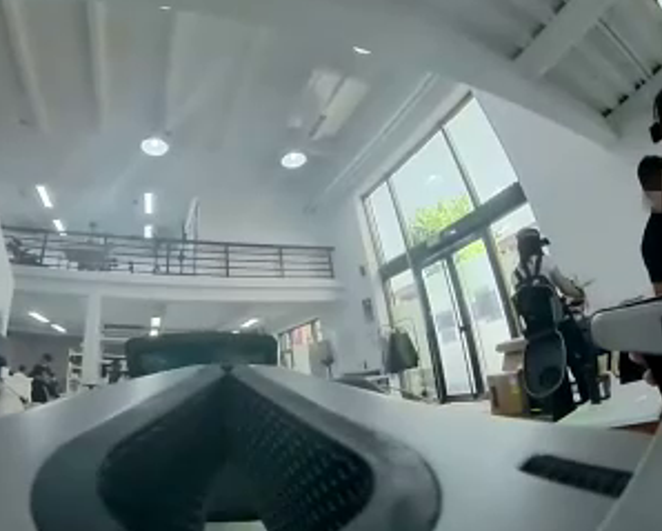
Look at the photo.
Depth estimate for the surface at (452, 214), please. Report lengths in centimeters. 564 centimeters
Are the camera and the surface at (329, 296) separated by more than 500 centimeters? yes
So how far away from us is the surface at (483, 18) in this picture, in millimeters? 1797 millimeters
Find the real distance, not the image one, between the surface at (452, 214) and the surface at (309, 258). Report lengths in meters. 3.29 meters
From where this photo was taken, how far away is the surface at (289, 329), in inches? 322 inches
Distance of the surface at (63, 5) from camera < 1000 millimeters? no
